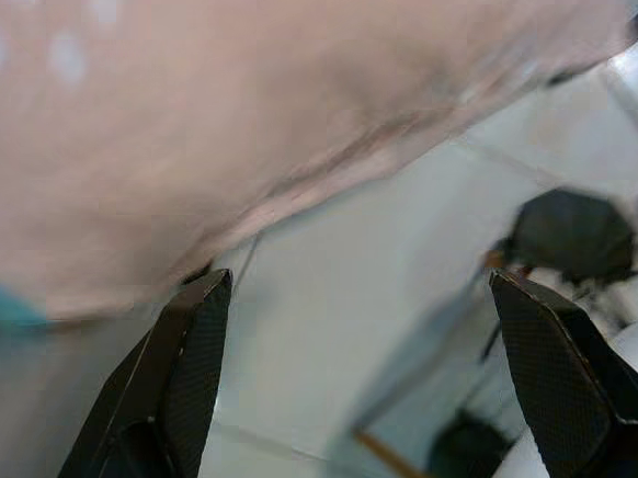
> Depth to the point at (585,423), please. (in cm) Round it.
Approx. 7 centimetres.
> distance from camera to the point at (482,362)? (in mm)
Approx. 832 millimetres.
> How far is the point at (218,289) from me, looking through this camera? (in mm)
Approx. 101 millimetres.
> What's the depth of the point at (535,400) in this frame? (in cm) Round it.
Approx. 9 centimetres.
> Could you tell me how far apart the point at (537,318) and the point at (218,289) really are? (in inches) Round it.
Approx. 3 inches.
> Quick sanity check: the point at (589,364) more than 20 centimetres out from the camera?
Nope.
